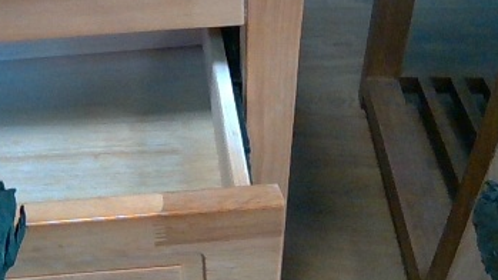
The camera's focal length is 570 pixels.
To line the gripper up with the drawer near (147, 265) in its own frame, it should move 2.7 centimeters to the left and 16.0 centimeters down.
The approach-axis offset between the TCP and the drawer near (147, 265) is 12.3 centimeters.
